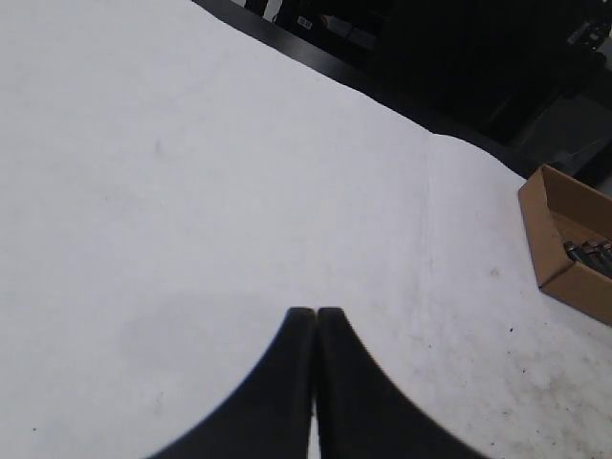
Q: Camera-to-spot at (310, 130) range?
(A) 70.4 centimeters
(B) 43.5 centimeters
A: (B) 43.5 centimeters
Q: Report the depth difference of the spot at (66, 67) with respect to the spot at (34, 297).
(A) 12.9 centimeters
(B) 7.5 centimeters
(C) 22.3 centimeters
A: (A) 12.9 centimeters
Q: How far does the camera sit from the spot at (448, 311)?
(A) 73.4 centimeters
(B) 160.6 centimeters
(C) 33.5 centimeters
A: (C) 33.5 centimeters
Q: Would the spot at (89, 42) be more than 20 centimeters from the camera in this shot?
(A) No
(B) Yes
A: (B) Yes
Q: Farther one, the spot at (547, 437) or the spot at (55, 314)?
(A) the spot at (547, 437)
(B) the spot at (55, 314)
A: (A) the spot at (547, 437)
